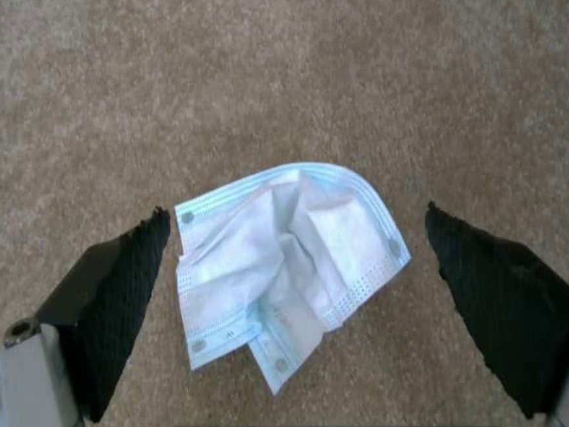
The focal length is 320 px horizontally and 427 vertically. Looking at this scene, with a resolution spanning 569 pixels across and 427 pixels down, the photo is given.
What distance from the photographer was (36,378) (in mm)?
59

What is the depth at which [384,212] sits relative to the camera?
16.5cm

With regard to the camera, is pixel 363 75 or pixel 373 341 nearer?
pixel 373 341

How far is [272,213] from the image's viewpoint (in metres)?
0.168

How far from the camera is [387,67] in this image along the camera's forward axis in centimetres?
24.3

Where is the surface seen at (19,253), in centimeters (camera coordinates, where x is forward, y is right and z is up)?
(19.7, -17.1, -1.9)

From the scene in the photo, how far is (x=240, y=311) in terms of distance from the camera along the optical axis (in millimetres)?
171

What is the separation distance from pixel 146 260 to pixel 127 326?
1.9cm

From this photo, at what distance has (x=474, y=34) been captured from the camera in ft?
0.836

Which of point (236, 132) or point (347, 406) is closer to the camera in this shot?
point (347, 406)

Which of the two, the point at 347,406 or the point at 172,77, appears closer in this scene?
the point at 347,406

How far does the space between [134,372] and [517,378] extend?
0.585 ft

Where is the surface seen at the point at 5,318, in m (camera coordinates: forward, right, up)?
(0.185, -0.169, -0.048)

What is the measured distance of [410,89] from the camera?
0.238 meters

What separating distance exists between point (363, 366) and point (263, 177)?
0.337ft

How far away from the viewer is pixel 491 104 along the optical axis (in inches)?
9.27

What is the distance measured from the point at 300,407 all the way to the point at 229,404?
39mm

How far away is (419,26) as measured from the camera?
25.6 centimetres

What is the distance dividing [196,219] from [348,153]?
4.24 inches

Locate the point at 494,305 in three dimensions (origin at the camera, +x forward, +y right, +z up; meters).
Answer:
(0.090, 0.059, -0.019)
